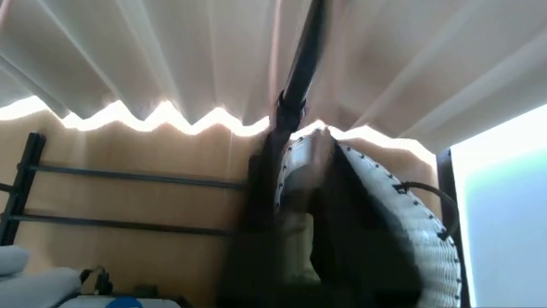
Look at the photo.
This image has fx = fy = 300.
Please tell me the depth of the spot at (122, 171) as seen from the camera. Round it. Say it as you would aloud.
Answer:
Ninety-five centimetres.
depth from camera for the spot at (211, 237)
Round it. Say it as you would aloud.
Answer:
Ninety-six centimetres.
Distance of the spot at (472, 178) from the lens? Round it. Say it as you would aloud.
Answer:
Ninety-six centimetres.
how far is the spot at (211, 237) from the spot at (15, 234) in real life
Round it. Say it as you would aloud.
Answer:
Fifty-seven centimetres.
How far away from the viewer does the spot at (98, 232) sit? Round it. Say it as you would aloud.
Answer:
Ninety-one centimetres.
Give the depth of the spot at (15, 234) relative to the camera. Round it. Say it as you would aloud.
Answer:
Eighty-eight centimetres.
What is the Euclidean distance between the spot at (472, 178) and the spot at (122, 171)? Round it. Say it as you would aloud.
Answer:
One hundred eleven centimetres.
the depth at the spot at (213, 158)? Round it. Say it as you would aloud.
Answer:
One hundred one centimetres.
